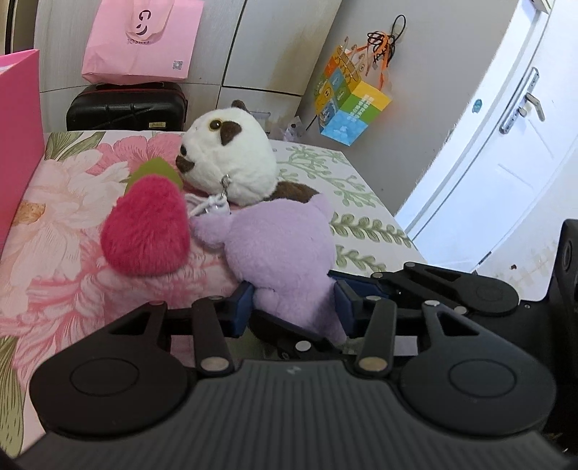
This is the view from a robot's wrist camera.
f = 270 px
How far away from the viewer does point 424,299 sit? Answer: 134 mm
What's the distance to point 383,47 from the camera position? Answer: 582 mm
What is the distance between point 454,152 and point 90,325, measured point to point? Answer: 697 mm
